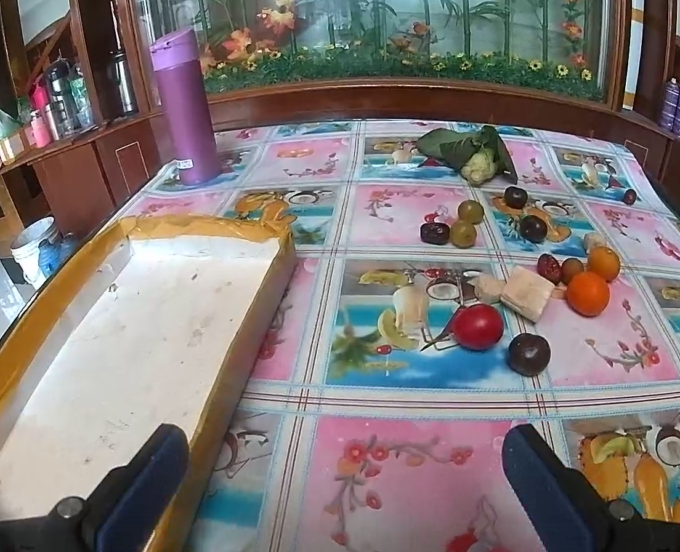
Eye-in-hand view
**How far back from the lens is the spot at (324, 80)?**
approx. 47.1 inches

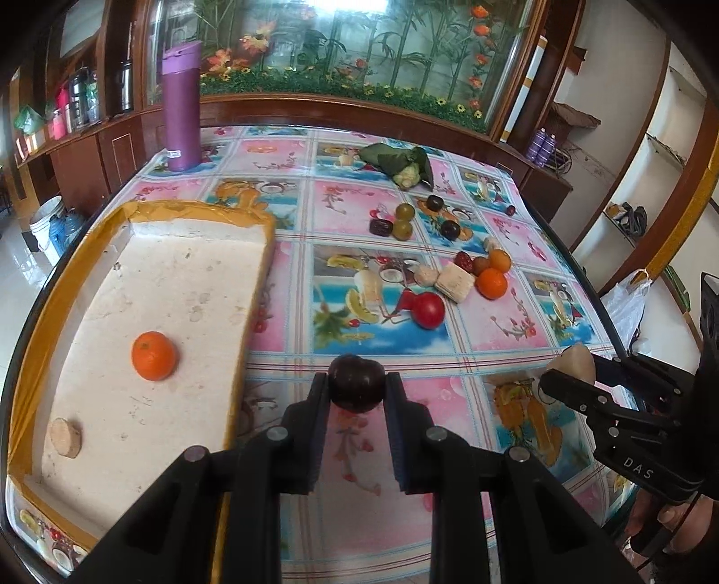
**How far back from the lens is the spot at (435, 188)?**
approx. 17.3 inches

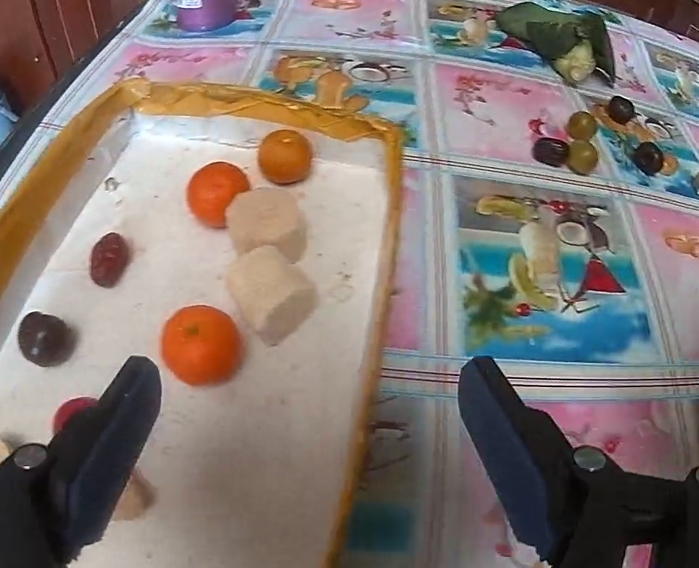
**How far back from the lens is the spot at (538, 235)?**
approx. 10.4 inches

